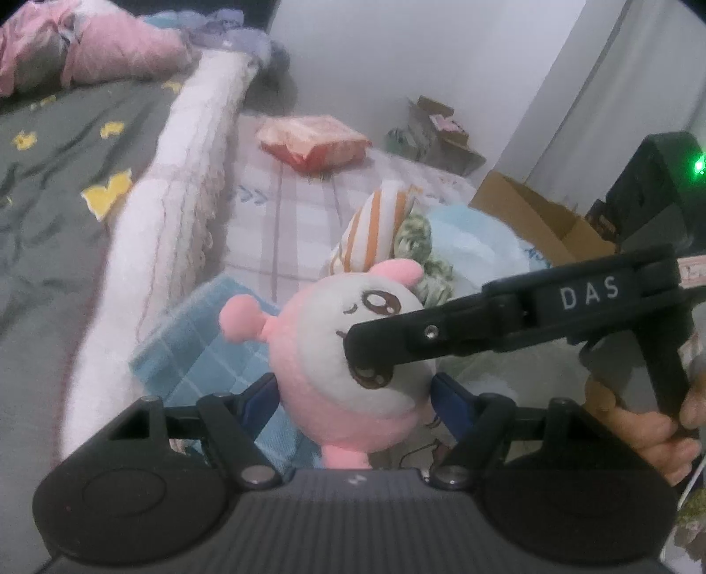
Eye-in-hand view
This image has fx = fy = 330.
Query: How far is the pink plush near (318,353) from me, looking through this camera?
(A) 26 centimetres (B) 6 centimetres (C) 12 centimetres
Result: (C)
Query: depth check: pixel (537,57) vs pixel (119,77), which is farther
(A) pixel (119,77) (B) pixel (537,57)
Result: (B)
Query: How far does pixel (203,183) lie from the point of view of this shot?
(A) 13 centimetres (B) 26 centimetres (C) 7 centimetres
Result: (B)
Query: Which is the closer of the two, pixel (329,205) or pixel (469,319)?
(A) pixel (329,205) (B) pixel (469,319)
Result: (B)
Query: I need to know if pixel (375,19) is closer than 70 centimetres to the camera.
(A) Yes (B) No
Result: (B)
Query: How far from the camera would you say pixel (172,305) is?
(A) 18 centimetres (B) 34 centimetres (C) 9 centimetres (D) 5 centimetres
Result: (A)
